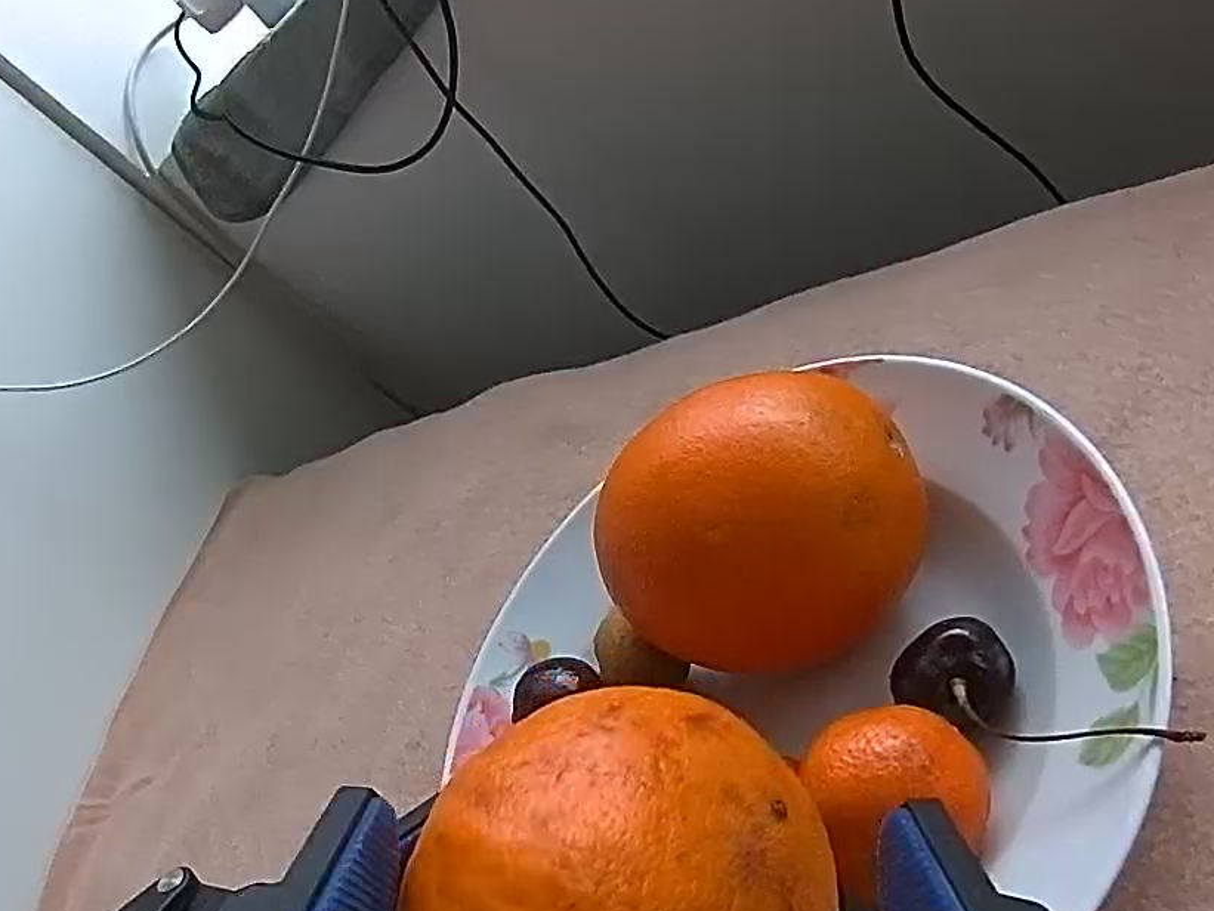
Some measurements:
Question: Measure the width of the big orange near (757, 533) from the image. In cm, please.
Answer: 7.2 cm

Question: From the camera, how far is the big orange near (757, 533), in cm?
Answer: 17.3 cm

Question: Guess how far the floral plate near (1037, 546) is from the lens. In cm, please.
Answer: 17.2 cm

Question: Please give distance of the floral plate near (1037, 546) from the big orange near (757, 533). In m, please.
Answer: 0.058 m

